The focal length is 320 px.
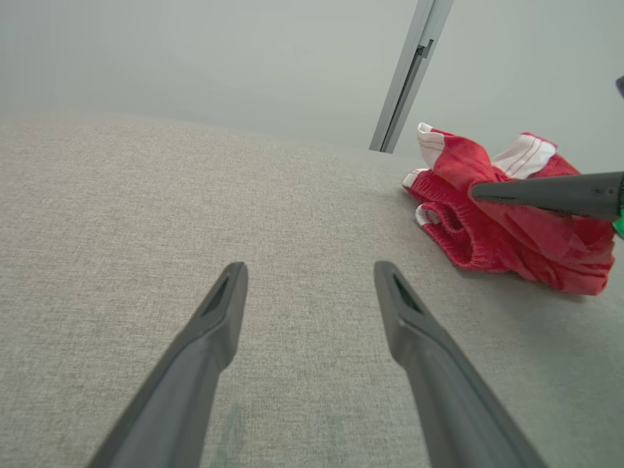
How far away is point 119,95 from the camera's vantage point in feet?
2.20

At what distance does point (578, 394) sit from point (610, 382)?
3.9 cm

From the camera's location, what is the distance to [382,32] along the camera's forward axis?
25.69 inches

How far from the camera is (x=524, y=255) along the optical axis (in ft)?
0.82

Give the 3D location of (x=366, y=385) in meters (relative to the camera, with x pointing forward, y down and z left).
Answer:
(0.176, 0.086, -0.031)

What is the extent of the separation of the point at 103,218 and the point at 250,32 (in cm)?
55.3

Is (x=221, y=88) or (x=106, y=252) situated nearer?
(x=106, y=252)

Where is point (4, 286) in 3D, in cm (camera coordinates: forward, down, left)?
(17.5, 2.9, 17.3)

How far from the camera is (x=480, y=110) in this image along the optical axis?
77.0cm

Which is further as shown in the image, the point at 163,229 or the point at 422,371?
the point at 163,229

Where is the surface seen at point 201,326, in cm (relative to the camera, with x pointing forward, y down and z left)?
(7.8, 2.3, 2.7)

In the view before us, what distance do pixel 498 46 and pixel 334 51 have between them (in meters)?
0.36

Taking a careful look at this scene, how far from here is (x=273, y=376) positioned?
16.8cm

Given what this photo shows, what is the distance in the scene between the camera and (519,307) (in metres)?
0.24

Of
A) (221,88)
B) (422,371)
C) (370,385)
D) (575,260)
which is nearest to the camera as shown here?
(422,371)

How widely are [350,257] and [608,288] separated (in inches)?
10.31

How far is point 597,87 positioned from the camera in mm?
749

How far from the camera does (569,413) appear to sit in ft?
0.61

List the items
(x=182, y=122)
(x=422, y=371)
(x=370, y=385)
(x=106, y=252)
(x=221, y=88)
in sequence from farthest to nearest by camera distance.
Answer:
(x=221, y=88) > (x=182, y=122) > (x=106, y=252) > (x=370, y=385) > (x=422, y=371)

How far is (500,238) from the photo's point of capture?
0.25 m

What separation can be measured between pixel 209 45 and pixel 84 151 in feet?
1.45

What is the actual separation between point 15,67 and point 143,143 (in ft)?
1.78

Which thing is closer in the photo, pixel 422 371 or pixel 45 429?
pixel 422 371
